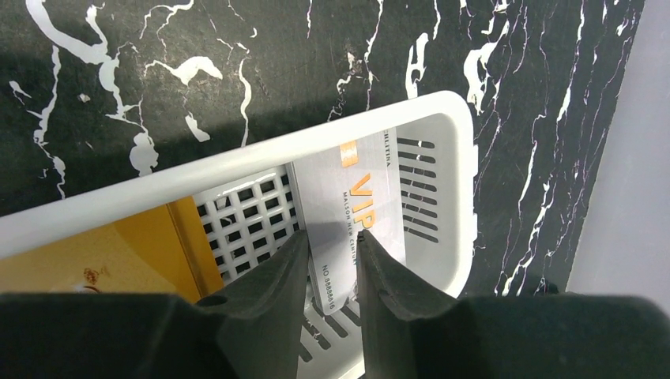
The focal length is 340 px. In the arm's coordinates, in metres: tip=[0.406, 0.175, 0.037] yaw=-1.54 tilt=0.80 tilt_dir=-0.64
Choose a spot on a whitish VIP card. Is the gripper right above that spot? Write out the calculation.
Whitish VIP card: at (345, 178)
Spot straight below the gripper: (315, 227)
Offset right in the image ≈ 0.017 m
Offset up in the image ≈ 0.021 m
Image right, in the arm's axes = (cos(yaw), sin(yaw)) = (cos(-1.54), sin(-1.54)) = (0.031, -1.000)
Image up, in the arm's axes = (-sin(yaw), cos(yaw)) = (1.000, 0.031)
Move = offset right × image right + offset up × image up = 0.017 × (0.031, -1.000) + 0.021 × (1.000, 0.031) = (0.022, -0.016) m
Goal = tip + move = (0.406, 0.175) + (0.022, -0.016) = (0.428, 0.159) m
Distance to move = √(0.022² + (-0.016)²) = 0.027 m
Lined up (within 0.02 m)? 0.027 ≥ 0.02, so no
